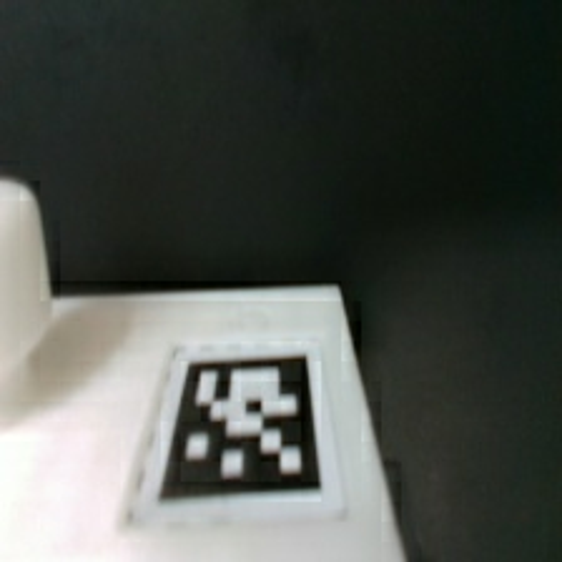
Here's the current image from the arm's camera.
**How much is the distance from the spot at 249,264 to the spot at 515,89?
A) 23 centimetres B) 6 centimetres C) 12 centimetres**
B

**If you measured straight from the spot at 28,402 to the spot at 533,146 with a ruler, what would you get?
A) 20 centimetres B) 10 centimetres C) 42 centimetres**
B

**Camera distance of the spot at 28,402?
A) 6 centimetres B) 2 centimetres C) 3 centimetres**
A

**how far away is the spot at 513,219 from the camera in this shot
A) 9 centimetres B) 6 centimetres**
A

**Give the depth of the spot at 533,146 relative to the camera.
A) 5 centimetres B) 3 centimetres C) 8 centimetres D) 13 centimetres**
C

